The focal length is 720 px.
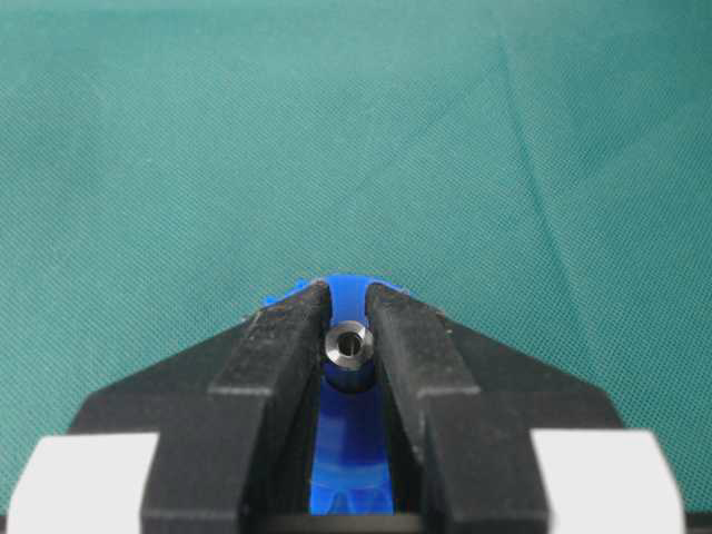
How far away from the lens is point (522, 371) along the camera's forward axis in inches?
3.68

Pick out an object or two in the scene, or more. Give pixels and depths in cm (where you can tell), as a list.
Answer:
- silvery shaft [347, 344]
- gear [350, 427]: 17.3 cm

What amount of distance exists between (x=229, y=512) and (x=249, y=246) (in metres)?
0.176

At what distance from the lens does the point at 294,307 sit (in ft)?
0.426

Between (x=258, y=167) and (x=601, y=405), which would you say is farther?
(x=258, y=167)

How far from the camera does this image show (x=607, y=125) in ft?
0.899

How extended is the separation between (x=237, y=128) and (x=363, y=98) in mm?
49

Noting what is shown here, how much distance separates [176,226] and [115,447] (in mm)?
172

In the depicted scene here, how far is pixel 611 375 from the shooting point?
8.83 inches

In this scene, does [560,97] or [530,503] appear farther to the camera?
[560,97]

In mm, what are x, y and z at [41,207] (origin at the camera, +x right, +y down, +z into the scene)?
(-101, -23, 236)

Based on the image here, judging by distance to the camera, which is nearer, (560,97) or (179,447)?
(179,447)

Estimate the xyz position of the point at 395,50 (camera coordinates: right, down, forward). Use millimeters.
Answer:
(17, -89, 283)

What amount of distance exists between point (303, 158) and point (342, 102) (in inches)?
1.17

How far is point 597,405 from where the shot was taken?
8.1cm

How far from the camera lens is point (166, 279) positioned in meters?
0.227

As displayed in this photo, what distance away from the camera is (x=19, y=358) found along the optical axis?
8.30 inches

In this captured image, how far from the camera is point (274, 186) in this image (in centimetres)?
24.8
